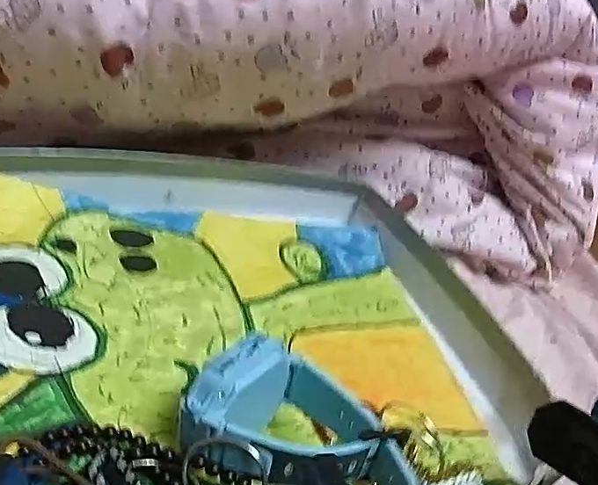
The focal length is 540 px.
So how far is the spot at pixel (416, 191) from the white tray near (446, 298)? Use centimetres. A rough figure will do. 11 cm.
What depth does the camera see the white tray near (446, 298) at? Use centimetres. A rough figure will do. 34 cm.
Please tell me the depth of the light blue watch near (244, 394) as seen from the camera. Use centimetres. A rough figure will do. 18 cm.
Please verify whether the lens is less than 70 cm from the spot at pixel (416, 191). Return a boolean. True
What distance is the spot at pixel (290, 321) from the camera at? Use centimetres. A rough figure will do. 29 cm.
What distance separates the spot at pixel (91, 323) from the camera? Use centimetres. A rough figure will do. 23 cm.
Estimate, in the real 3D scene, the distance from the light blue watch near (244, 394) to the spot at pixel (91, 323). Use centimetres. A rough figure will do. 9 cm.
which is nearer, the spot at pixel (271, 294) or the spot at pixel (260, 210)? The spot at pixel (271, 294).
